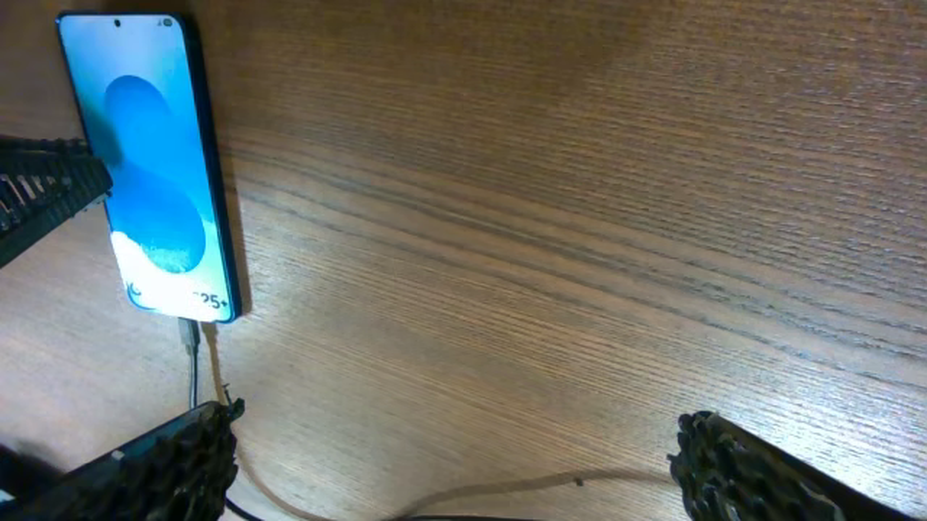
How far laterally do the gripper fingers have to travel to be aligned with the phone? It comes to 15.9 centimetres to the left.
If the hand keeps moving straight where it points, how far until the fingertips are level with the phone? Approximately 17.4 centimetres.
